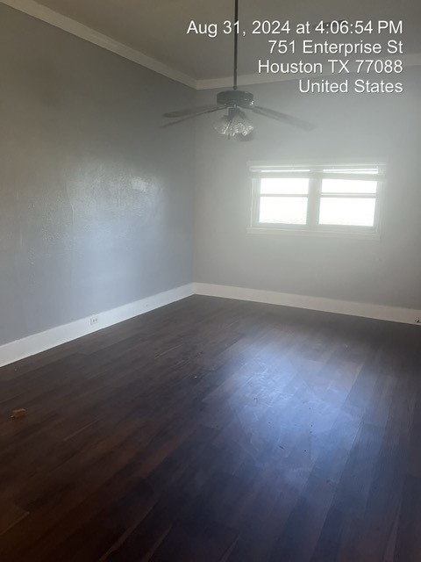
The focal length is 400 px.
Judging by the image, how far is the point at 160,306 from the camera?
5.44 meters

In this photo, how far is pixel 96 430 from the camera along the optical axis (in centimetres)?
253

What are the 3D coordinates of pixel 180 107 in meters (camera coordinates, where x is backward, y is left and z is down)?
(-5.39, 0.40, -2.32)

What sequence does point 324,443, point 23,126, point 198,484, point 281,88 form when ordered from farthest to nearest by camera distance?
point 281,88 > point 23,126 > point 324,443 > point 198,484

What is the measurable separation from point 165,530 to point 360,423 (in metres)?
1.51

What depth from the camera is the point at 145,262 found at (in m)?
5.09

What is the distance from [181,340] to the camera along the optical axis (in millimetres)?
4164

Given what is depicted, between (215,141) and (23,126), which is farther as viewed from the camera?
(215,141)

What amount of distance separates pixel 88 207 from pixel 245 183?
2378 mm

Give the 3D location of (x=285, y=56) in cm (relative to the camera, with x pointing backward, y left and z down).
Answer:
(-446, -83, -248)

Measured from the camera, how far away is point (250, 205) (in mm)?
5656

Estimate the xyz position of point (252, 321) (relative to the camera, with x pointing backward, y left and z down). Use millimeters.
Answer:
(-4820, -499, 488)

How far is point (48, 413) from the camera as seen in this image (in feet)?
8.91

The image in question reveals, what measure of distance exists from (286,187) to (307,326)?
1949 millimetres

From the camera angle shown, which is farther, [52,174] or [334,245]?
[334,245]

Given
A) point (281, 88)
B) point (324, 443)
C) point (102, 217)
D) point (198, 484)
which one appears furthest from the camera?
point (281, 88)

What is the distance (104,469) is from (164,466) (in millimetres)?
320

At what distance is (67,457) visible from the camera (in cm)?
227

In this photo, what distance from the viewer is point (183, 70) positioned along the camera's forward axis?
513cm

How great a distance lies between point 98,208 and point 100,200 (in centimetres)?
9

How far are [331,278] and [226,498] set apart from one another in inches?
149

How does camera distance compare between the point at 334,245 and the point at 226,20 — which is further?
the point at 334,245

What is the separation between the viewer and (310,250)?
5355 millimetres
